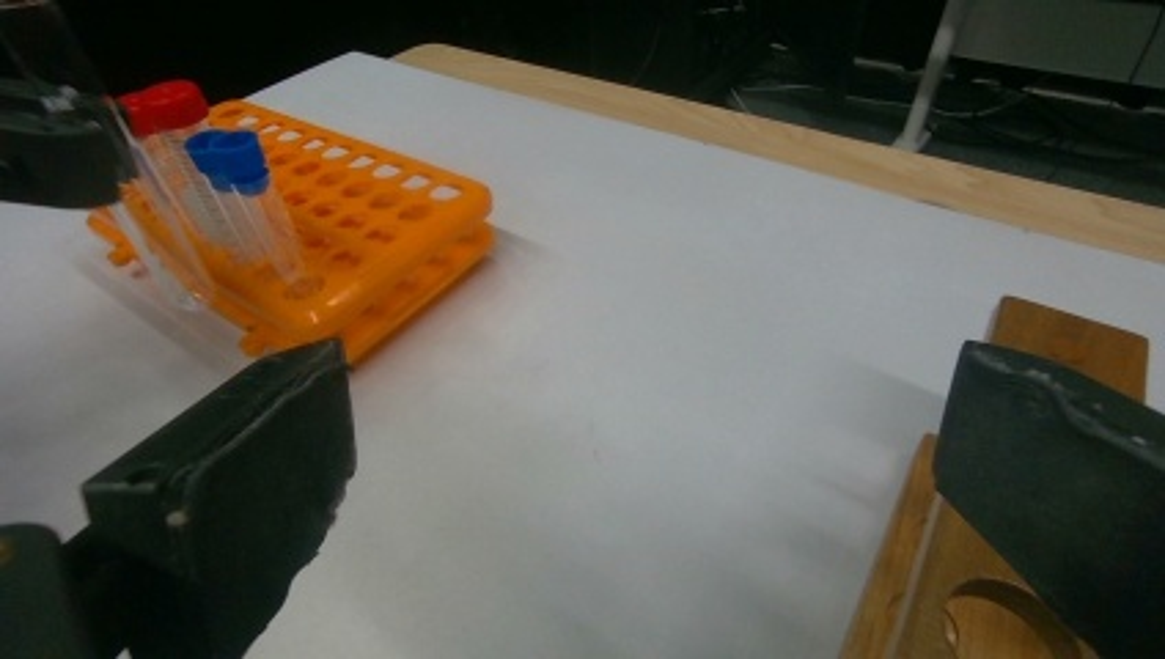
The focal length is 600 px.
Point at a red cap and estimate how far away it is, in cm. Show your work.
Pixel: (168, 105)
Edges: (157, 84), (171, 128)
Span in the image = √((171 − 157)² + (128 − 84)²) = 46 px
Physical span ≈ 1.8 cm
Depth = focal length × physical span ÷ span in the image = 600 × 1.8 ÷ 46 = 23.5 cm
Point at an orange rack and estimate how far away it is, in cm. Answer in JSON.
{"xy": [391, 212], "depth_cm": 29.9}
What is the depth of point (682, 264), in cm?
33.0
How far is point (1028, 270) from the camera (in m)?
0.309
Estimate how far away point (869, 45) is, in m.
1.859
